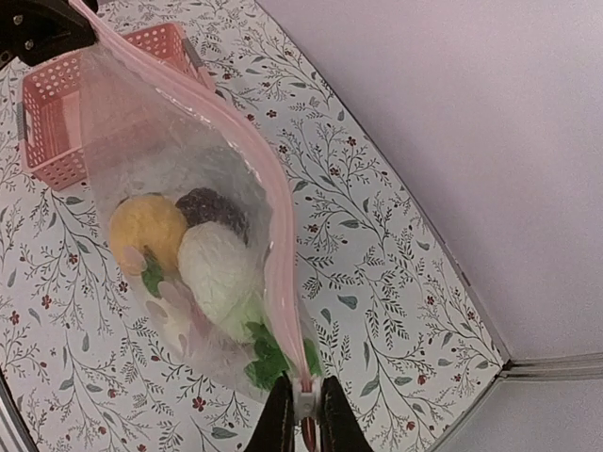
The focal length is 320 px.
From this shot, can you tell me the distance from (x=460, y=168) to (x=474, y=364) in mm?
328

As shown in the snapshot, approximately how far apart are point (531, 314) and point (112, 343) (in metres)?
0.628

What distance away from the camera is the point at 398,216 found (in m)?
0.515

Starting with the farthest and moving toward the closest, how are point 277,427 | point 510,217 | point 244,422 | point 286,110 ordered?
point 286,110
point 510,217
point 244,422
point 277,427

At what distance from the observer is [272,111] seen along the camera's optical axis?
526mm

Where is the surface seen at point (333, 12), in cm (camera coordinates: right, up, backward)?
(5.3, 37.6, -48.5)

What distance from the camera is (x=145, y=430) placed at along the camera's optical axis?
0.314 metres

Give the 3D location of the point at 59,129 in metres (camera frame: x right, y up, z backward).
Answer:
(-0.405, 0.157, -0.413)

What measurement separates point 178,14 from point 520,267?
2.699 feet

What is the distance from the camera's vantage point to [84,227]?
15.01 inches

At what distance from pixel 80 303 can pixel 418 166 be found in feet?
1.822

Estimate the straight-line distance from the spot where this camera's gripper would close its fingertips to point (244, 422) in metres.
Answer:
0.336

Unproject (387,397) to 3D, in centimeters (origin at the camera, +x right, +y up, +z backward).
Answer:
(12.2, -25.1, -40.6)

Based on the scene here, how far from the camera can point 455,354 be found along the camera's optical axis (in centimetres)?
45.5

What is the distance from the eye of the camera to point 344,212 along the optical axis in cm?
49.2

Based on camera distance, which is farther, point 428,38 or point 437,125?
point 437,125

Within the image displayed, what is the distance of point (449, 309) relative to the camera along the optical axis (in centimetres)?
48.0

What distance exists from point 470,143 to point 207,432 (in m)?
0.526

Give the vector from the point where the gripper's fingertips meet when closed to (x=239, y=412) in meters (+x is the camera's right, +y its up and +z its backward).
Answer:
(-0.082, -0.188, -0.261)

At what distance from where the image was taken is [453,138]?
0.426m

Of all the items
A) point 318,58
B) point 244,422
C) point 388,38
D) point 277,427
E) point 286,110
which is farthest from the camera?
point 318,58

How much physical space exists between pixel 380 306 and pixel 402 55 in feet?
1.244

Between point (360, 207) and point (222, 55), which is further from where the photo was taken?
point (222, 55)

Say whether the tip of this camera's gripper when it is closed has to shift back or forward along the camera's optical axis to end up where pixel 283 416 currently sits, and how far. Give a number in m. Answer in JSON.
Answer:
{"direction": "back", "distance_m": 0.024}

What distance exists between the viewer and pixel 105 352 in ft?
1.103

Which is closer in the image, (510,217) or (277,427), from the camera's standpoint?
(277,427)

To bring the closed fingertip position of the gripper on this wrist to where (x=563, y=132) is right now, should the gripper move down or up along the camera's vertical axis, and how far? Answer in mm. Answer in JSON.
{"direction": "up", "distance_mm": 159}
